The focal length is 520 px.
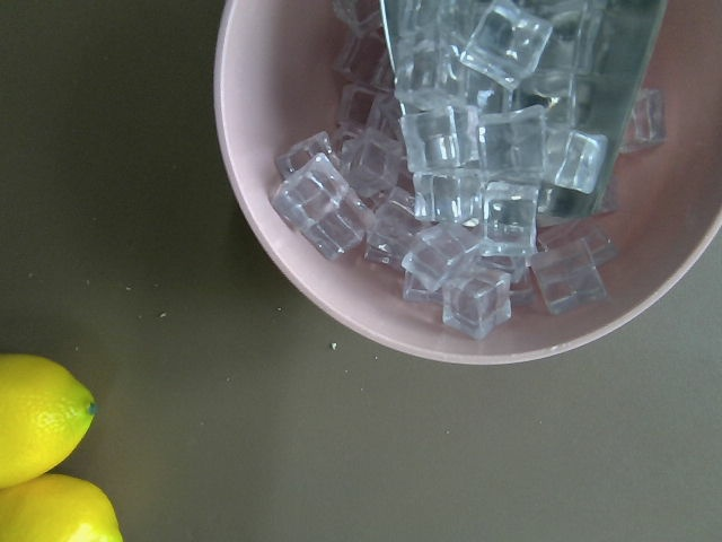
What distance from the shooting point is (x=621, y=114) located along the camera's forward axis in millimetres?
200

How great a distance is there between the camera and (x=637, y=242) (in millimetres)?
233

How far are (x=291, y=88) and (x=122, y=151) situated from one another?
11.3 cm

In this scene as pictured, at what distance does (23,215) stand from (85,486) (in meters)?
0.156

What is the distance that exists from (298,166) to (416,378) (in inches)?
5.77

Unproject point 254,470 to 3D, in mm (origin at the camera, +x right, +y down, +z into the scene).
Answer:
(-65, 121, 315)

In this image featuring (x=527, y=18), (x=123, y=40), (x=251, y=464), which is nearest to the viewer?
(x=527, y=18)

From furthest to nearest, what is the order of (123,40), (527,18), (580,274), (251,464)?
(251,464) > (123,40) > (580,274) > (527,18)

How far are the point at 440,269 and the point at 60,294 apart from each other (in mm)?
223

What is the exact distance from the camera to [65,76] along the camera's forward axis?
287mm

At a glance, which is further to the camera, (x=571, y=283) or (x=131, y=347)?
(x=131, y=347)

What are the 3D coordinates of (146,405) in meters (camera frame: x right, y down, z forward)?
(-0.128, 0.081, 0.310)

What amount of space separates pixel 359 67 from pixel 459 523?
271mm

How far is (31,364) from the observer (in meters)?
0.272

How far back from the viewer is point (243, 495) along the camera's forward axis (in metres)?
0.317

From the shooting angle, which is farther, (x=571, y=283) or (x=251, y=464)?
(x=251, y=464)

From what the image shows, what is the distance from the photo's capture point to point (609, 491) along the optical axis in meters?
0.319

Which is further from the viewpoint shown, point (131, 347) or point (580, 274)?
point (131, 347)

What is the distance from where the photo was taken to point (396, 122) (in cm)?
23.9

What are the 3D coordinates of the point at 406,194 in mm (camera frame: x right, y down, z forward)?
(20, -34, 236)

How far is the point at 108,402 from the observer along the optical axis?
309 mm

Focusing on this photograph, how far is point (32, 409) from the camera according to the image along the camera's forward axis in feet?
0.843

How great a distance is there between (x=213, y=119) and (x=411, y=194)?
0.128 m
